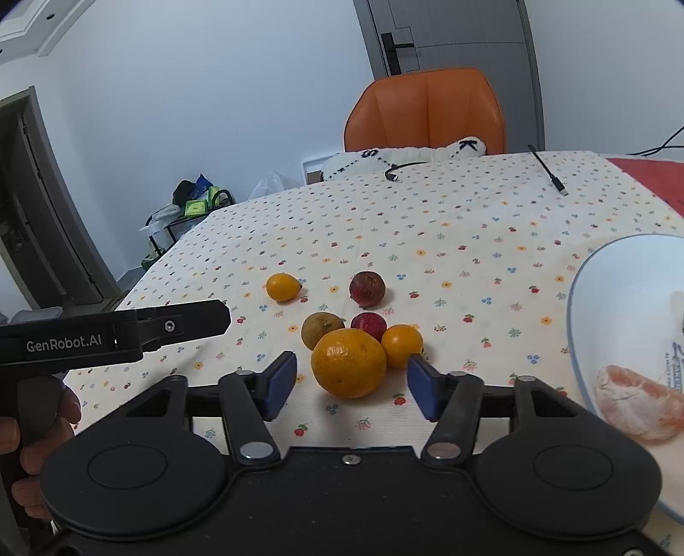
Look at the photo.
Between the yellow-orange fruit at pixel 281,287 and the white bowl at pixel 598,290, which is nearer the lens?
the white bowl
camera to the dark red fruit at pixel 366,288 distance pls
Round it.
about 22 centimeters
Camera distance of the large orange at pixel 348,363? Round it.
about 15 centimeters
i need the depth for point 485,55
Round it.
about 121 centimeters
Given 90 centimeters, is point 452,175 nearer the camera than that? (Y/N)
Y
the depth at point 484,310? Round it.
about 20 centimeters
